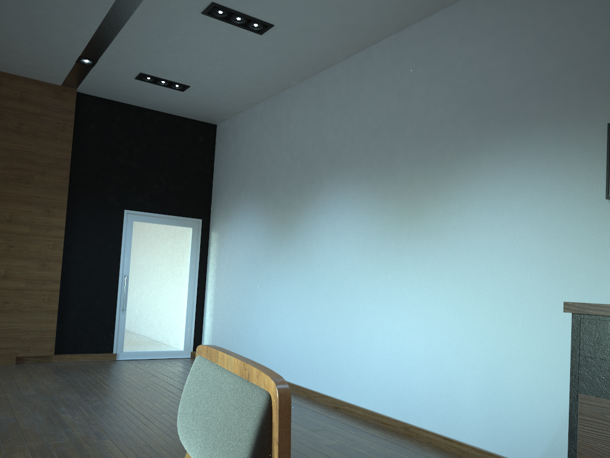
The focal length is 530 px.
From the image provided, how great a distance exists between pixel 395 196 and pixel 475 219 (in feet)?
3.16

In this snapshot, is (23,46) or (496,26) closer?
(496,26)

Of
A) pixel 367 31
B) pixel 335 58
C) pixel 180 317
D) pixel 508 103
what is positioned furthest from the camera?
pixel 180 317

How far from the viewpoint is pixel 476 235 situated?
4.13 metres

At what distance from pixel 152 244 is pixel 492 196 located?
211 inches

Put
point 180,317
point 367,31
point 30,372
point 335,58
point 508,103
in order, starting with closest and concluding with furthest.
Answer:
point 508,103 → point 367,31 → point 335,58 → point 30,372 → point 180,317

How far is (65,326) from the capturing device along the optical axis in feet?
23.6

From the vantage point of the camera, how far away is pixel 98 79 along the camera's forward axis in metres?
6.78

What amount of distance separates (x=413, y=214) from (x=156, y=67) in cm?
367

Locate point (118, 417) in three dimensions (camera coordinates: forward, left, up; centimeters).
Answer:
(458, 162, -142)

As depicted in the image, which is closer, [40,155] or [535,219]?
[535,219]

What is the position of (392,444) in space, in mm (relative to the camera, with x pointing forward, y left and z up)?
(4249, -708, -1538)

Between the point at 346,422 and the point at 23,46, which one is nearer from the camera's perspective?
the point at 346,422

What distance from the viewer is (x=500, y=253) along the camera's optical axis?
394 cm

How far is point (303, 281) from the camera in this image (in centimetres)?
608

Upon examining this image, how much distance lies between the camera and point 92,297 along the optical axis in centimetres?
739

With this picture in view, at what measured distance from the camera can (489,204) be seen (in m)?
4.06

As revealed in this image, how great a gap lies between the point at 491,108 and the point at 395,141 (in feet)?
3.50

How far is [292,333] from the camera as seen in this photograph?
619cm

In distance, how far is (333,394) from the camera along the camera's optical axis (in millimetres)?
5453

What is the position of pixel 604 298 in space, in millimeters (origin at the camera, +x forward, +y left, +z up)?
(3292, -1871, -281)

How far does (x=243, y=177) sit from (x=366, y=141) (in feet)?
8.81

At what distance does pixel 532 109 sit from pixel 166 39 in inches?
147
